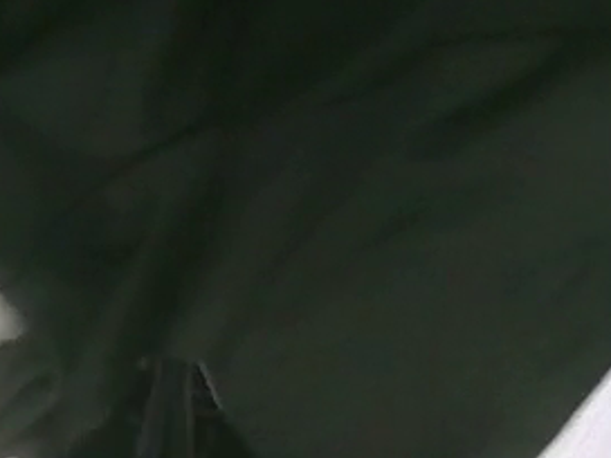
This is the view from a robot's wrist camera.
Query: From where this photo was taken, how far away is point (167,30)?
Options: 28.1 cm | 16.9 cm
Result: 16.9 cm
Query: Estimate the distance that separates the t-shirt at (358,66) and point (331,254).
Options: 1.0 cm | 2.2 cm | 4.6 cm
Result: 4.6 cm
Query: What depth does the camera see point (203,25) at?
Options: 167.8 cm | 17.1 cm | 36.5 cm | 78.3 cm
Result: 17.1 cm
Query: Pick the nearer of point (416,376) and point (234,79).
Options: point (234,79) | point (416,376)
Result: point (234,79)
